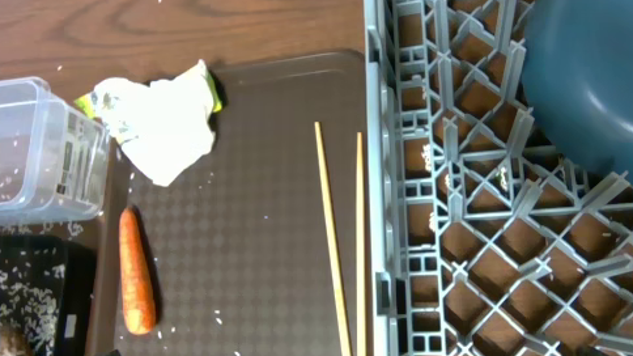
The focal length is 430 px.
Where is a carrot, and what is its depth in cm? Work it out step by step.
Pixel: (137, 292)
Edges: (125, 210), (142, 333)
Apparent size = sqrt((142 - 125)^2 + (333 - 210)^2) = 124 px
Real size: about 13.2 cm
Distance from the camera = focal length * real size / apparent size = 430 * 13.2 / 124 = 45.8 cm
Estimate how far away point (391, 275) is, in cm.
30.7
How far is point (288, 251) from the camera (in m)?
0.412
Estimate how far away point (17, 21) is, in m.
0.574
